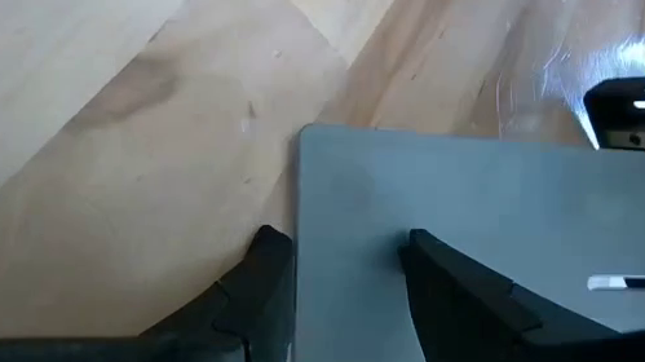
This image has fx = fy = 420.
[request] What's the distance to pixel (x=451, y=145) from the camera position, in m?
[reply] Depth: 0.115 metres.
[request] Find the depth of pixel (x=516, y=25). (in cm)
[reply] Approximately 16.1 centimetres.
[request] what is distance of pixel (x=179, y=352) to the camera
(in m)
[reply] 0.035 metres from the camera.
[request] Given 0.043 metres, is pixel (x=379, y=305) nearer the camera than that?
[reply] No
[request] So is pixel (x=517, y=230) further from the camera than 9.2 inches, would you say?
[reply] No
